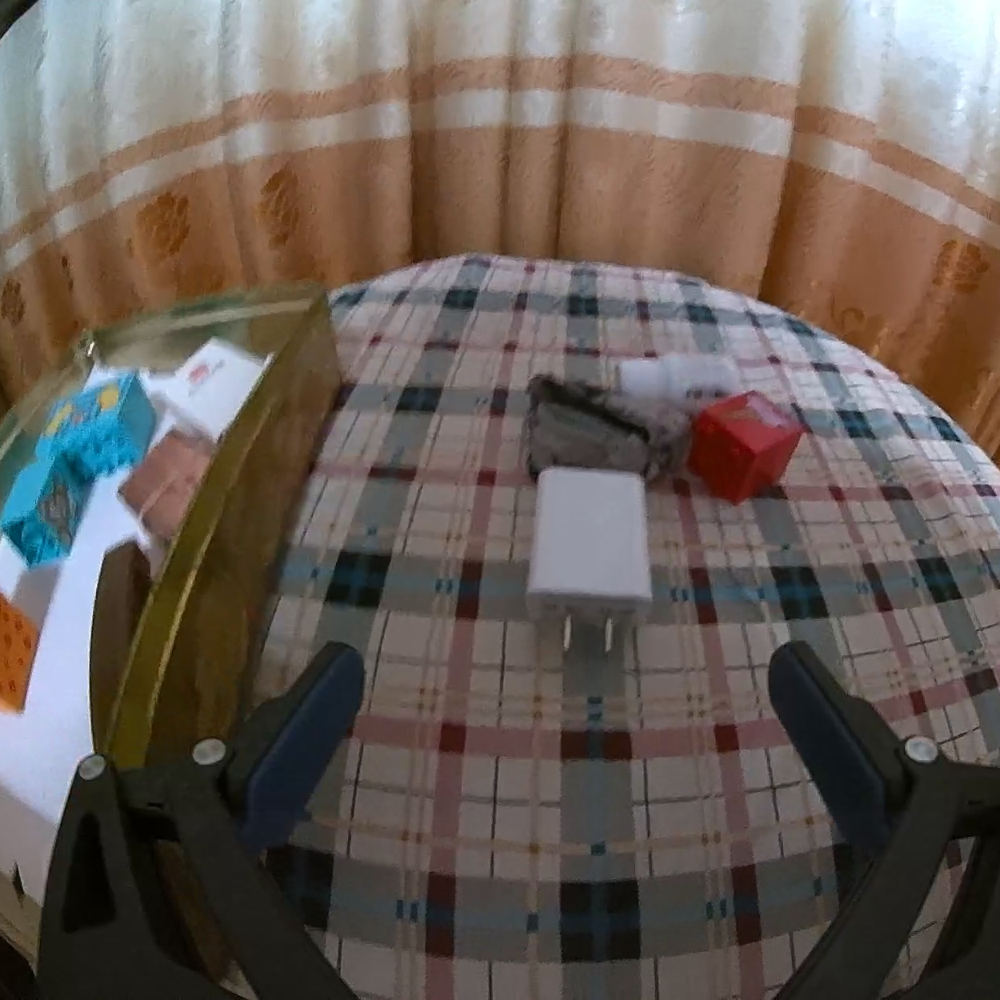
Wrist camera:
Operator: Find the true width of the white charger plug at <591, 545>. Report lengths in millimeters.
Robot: 37 mm.
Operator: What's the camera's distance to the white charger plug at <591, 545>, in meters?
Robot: 0.15 m.
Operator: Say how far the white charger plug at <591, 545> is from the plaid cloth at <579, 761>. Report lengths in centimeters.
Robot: 7 cm.
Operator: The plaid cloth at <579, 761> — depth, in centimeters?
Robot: 13 cm.
